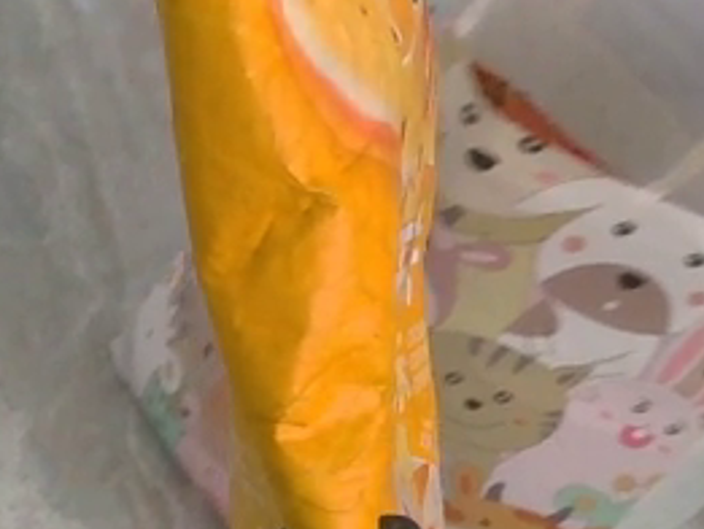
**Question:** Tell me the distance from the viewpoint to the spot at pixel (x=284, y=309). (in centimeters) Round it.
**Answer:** 7 centimeters

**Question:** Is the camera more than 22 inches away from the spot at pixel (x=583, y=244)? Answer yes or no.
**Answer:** no

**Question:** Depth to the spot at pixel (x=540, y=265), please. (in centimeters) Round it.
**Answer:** 27 centimeters

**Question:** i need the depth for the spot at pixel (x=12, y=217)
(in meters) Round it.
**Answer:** 0.50 meters

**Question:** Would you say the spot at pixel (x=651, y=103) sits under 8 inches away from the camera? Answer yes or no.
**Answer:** no

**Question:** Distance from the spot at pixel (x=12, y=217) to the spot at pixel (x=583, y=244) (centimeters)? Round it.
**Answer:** 32 centimeters

